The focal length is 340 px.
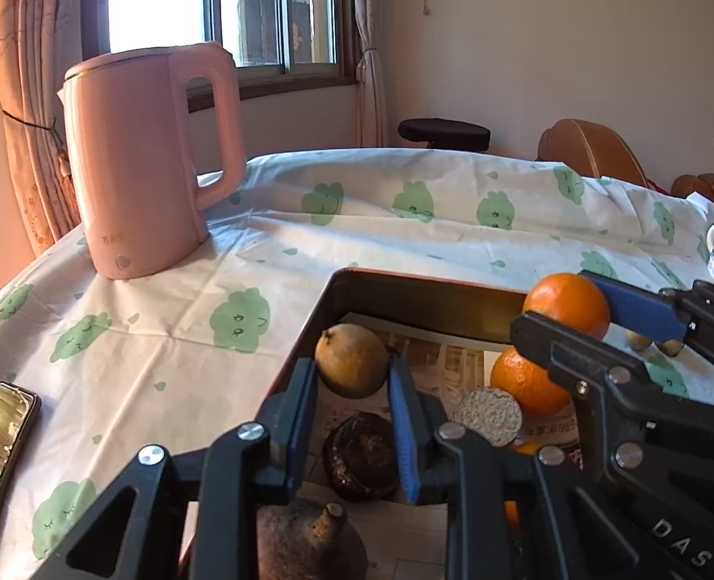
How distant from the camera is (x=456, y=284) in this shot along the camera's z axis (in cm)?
18.5

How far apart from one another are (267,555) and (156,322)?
20.0cm

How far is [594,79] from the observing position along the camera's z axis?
1517mm

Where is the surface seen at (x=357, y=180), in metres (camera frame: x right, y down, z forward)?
(0.001, -0.120, 0.349)

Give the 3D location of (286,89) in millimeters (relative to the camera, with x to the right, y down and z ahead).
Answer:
(-344, -990, 1398)

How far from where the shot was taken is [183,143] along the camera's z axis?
25.9 centimetres

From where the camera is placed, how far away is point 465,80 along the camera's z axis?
1.941 meters

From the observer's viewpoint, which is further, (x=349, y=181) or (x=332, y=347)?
(x=349, y=181)

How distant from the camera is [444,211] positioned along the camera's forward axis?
33.9cm

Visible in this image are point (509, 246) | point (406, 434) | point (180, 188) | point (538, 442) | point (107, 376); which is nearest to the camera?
point (406, 434)

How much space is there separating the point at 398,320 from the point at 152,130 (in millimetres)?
259

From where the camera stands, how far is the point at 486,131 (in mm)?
1787

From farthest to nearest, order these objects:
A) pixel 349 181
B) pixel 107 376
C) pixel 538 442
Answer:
1. pixel 349 181
2. pixel 107 376
3. pixel 538 442

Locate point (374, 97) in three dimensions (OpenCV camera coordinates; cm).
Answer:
(12.1, -130.6, 198.4)

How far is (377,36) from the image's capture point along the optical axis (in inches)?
70.84

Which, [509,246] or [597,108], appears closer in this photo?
[509,246]

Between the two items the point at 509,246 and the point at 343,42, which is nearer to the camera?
the point at 509,246

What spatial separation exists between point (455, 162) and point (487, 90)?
2.176 meters

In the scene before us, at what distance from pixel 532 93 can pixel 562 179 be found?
2.149 meters

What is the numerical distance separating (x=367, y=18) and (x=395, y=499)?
2388 mm

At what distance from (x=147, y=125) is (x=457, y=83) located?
239.0 centimetres

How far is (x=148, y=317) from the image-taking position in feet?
0.731

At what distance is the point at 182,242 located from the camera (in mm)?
292
